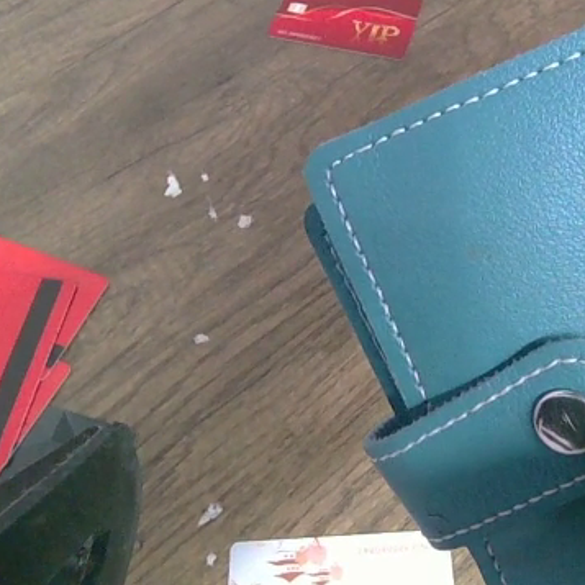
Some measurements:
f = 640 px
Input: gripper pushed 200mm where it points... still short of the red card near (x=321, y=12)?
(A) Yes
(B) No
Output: A
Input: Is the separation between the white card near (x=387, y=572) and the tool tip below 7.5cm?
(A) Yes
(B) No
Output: B
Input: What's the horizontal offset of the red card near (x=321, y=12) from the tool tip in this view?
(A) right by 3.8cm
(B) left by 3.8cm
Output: B
